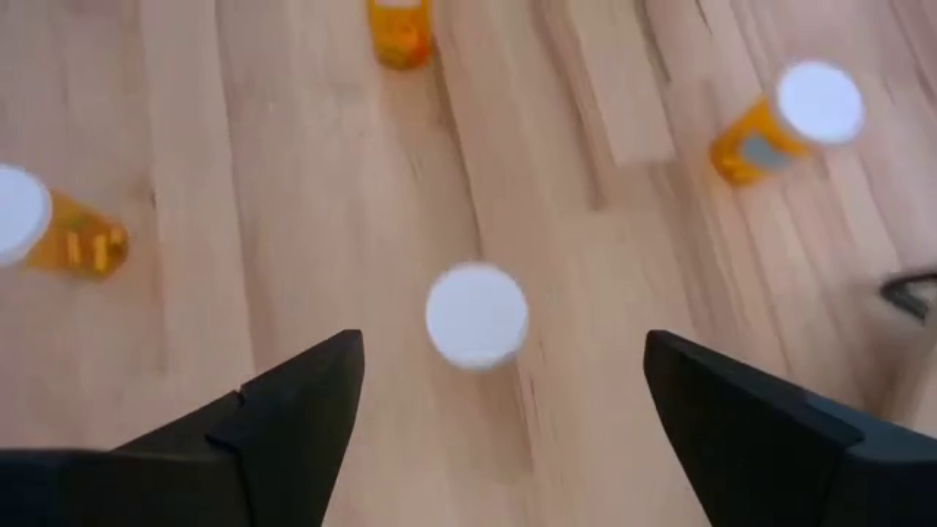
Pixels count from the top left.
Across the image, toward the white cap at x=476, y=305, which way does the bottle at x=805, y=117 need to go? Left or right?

left

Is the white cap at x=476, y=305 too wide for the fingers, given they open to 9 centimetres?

no

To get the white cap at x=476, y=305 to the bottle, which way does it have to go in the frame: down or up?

up

